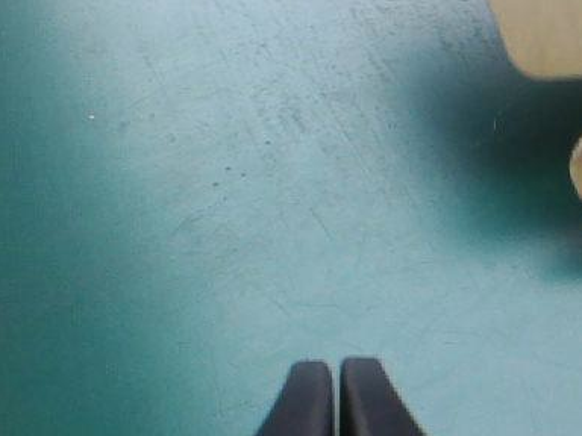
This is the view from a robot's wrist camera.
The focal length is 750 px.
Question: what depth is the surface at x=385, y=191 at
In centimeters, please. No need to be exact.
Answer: 42 cm

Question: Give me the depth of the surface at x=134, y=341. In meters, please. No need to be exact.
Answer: 0.37 m

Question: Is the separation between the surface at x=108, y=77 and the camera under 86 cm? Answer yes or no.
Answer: yes

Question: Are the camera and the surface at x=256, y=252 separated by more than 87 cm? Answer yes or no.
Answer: no

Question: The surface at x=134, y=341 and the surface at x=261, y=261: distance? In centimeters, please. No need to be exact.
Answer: 8 cm

